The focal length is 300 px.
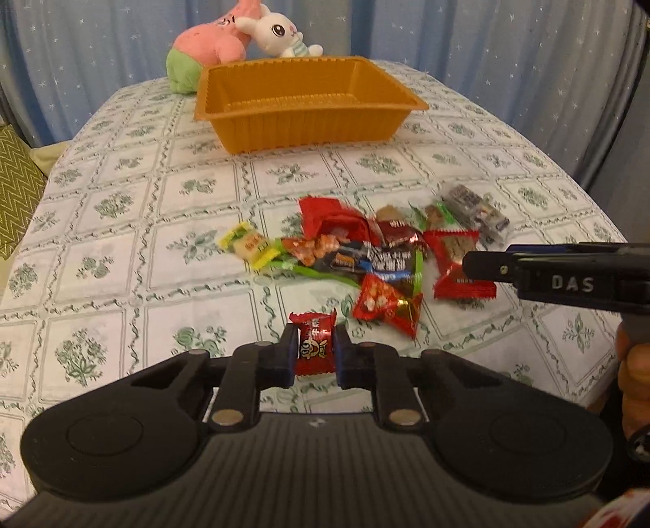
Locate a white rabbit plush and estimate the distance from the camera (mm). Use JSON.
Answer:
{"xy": [280, 34], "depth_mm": 460}

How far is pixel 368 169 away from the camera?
0.326 m

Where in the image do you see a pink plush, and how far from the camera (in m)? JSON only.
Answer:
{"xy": [209, 44], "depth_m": 0.407}

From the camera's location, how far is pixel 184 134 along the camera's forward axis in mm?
369

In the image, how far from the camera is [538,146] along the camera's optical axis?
989 mm

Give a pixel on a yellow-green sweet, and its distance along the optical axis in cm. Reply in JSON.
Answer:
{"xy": [249, 245], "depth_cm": 23.0}

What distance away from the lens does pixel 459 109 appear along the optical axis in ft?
1.616

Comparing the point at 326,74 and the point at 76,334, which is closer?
the point at 76,334

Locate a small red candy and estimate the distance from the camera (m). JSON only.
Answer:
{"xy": [316, 343], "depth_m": 0.138}

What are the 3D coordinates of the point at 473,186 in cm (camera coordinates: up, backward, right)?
(8.5, -32.2, 18.8)

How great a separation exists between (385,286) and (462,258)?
57 millimetres

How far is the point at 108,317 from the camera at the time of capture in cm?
19.1

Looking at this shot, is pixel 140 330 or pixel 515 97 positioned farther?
pixel 515 97

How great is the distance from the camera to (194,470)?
4.2 cm

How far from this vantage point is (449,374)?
7.7cm

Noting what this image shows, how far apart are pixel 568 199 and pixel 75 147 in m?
0.782

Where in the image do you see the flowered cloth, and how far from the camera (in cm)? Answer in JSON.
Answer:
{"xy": [121, 227], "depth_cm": 25.2}

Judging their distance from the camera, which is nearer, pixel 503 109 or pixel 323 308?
pixel 323 308

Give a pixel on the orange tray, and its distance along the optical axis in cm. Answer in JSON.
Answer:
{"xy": [300, 121], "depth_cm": 31.1}

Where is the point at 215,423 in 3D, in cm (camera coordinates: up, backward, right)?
(-3.7, -5.8, -2.3)

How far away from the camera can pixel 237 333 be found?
19.4cm

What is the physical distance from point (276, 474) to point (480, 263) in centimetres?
17.8

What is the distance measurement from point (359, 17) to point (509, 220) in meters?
0.792
